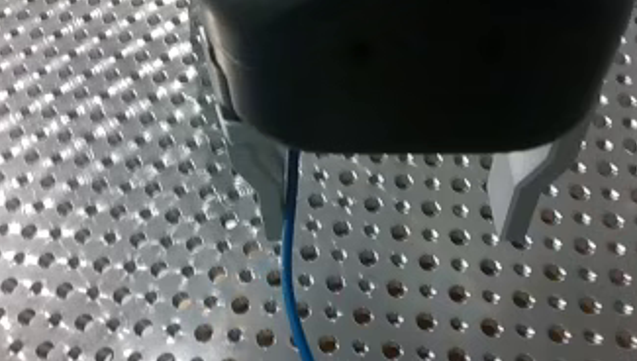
When pixel column 610, row 216 and pixel column 93, row 122 are compared by camera distance, the farther is pixel column 93, row 122.
Comparing how far pixel column 167, row 20 and pixel column 594, row 173 are from the camera, the nearer is pixel column 594, row 173.
The picture puts pixel column 365, row 289 at a depth of 28cm.
